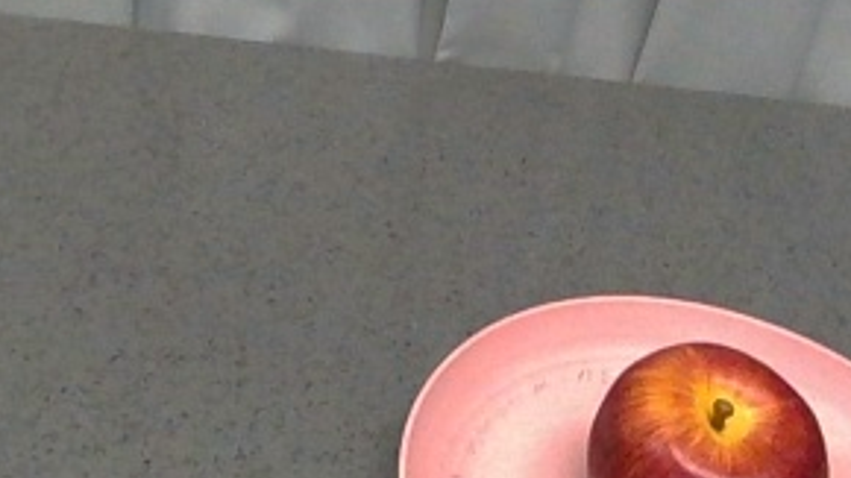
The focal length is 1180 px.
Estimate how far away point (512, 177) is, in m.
0.654
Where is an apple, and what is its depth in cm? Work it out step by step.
Position in the image: (708, 456)
Opposite edges: (588, 463), (826, 463)
Span in pixels = 826 - 588 = 238 px
Actual span ≈ 7.8 cm
Distance = focal length × actual span / span in pixels = 1180 × 7.8 / 238 = 38.7 cm
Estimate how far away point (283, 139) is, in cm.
67.4
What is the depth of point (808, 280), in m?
0.592
